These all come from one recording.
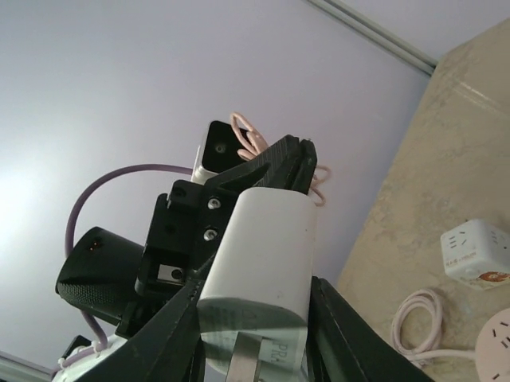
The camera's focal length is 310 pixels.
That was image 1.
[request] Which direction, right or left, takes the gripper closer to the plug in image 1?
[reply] right
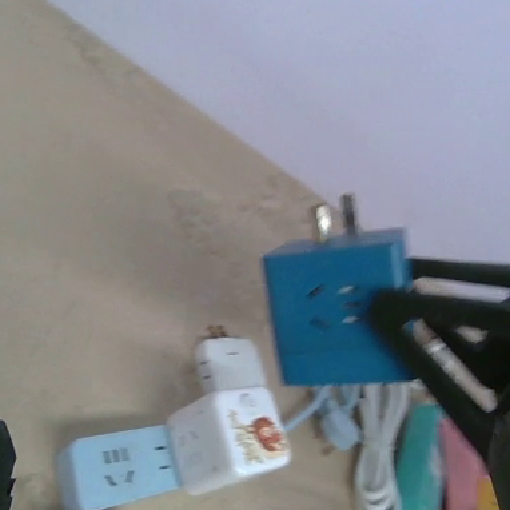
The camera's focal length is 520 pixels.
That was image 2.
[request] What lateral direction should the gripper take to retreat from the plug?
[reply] right
